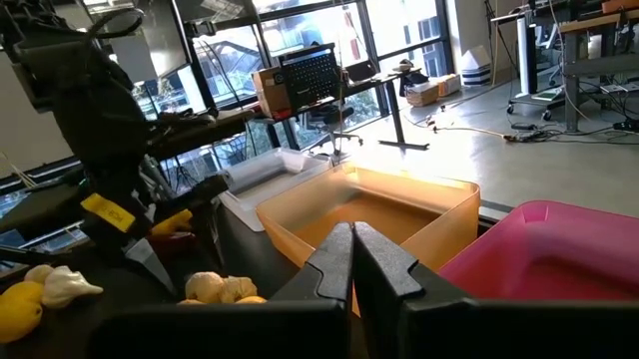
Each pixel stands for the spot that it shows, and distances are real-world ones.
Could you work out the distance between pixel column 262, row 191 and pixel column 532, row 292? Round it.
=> 56 cm
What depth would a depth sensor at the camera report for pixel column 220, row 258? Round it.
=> 38 cm
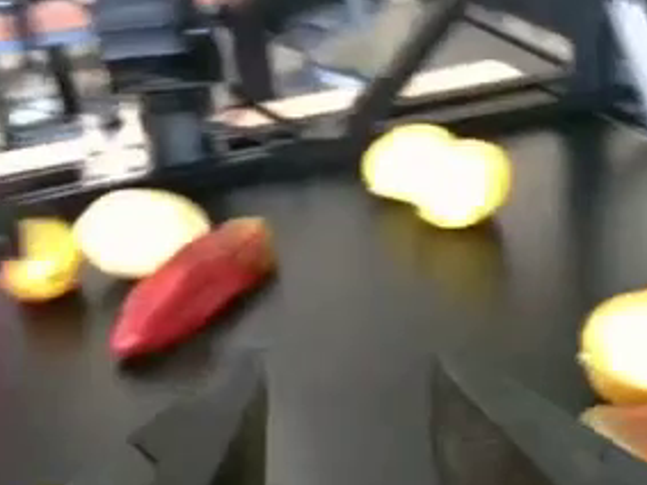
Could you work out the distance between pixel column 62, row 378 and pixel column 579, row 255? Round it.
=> 31 cm
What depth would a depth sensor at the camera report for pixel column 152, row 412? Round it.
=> 36 cm
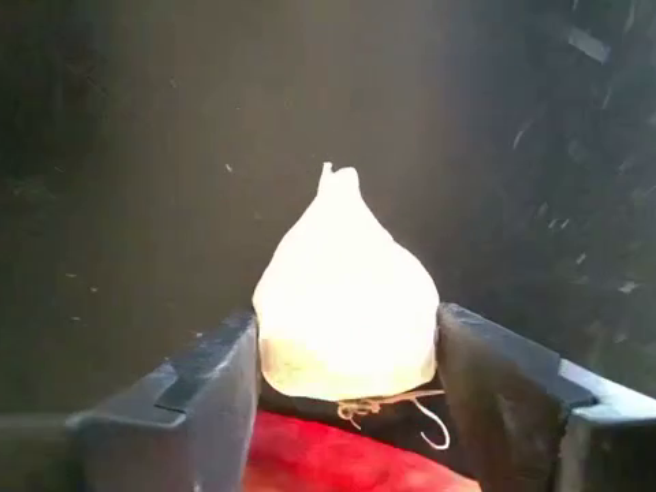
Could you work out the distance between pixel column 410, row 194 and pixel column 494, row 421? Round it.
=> 8 cm
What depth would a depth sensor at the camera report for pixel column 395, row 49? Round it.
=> 15 cm
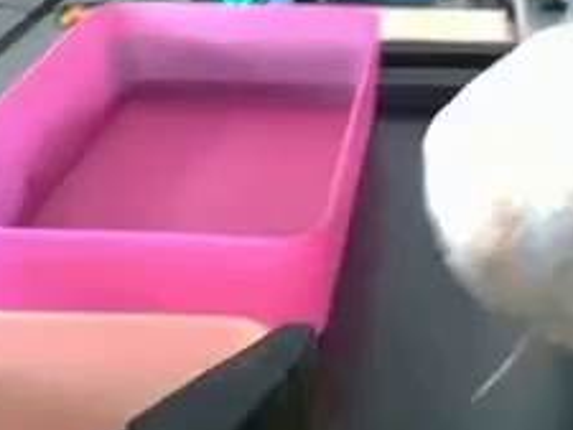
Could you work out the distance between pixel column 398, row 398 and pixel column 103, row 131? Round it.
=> 30 cm
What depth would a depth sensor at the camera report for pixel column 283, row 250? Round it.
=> 33 cm
